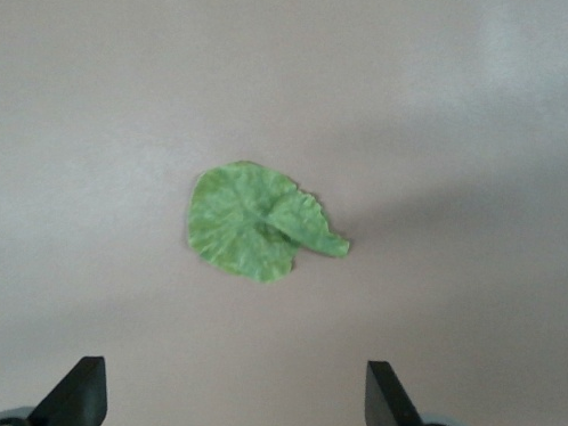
ok so the point at [529, 107] and the point at [391, 403], which one is further away from the camera in this shot The point at [529, 107].
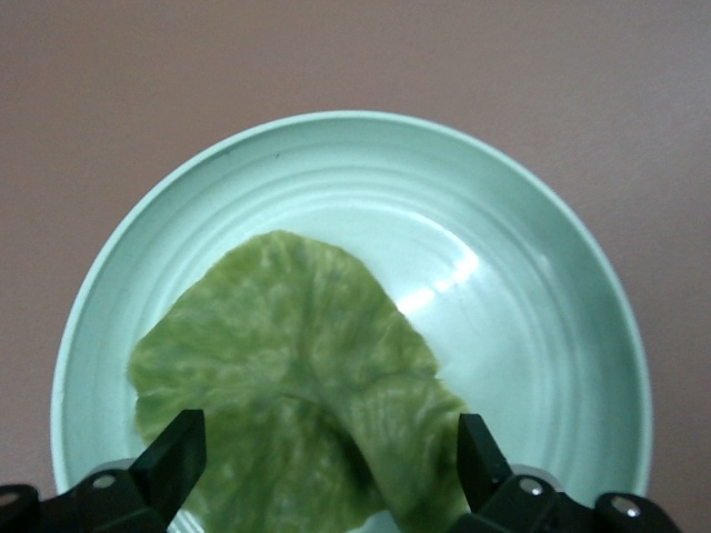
ok so the point at [109, 44] and the point at [332, 446], which one is further away from the camera in this shot The point at [109, 44].
